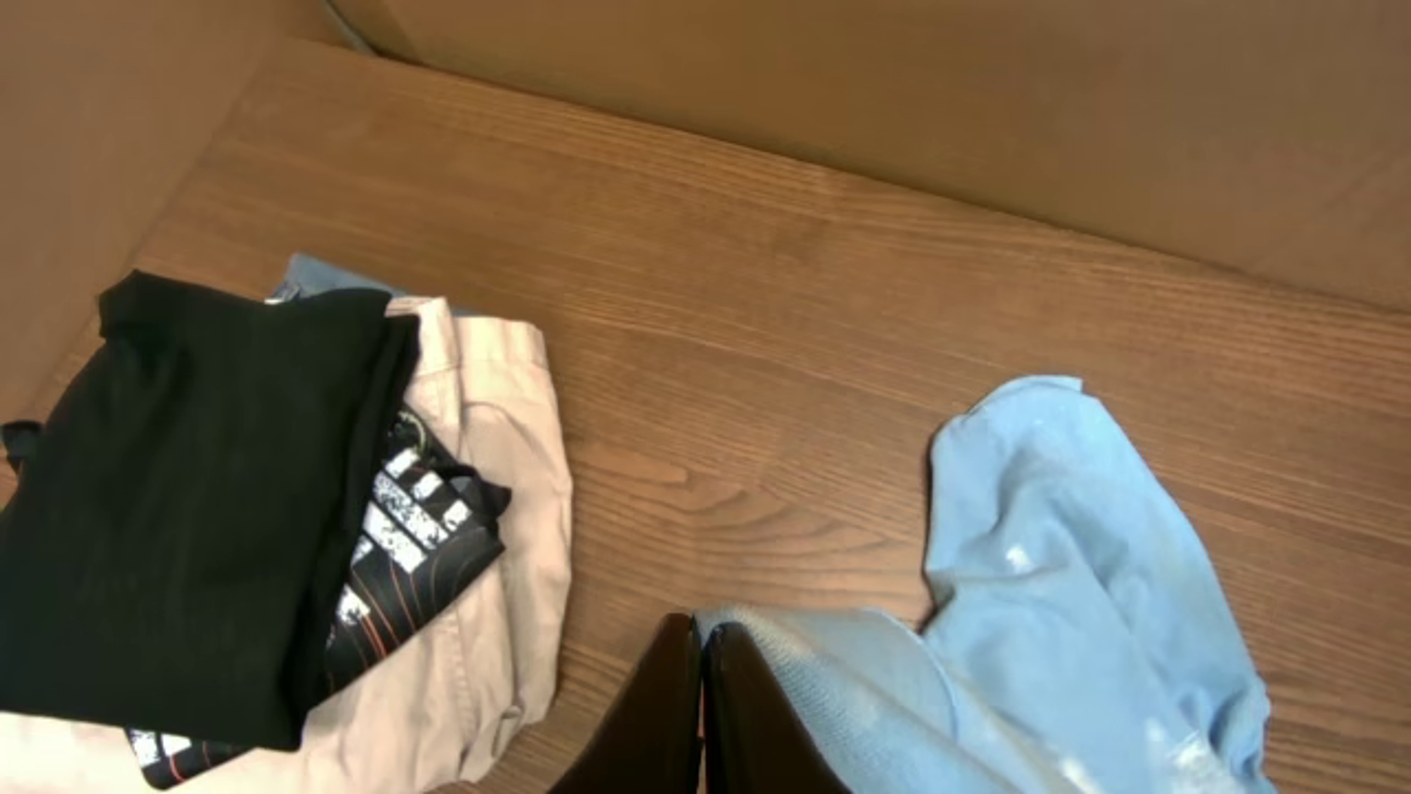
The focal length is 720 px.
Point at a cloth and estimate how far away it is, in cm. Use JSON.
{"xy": [184, 514], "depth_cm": 32.9}
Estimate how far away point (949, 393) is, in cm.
47.6
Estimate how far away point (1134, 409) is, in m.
0.465
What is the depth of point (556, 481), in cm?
44.6
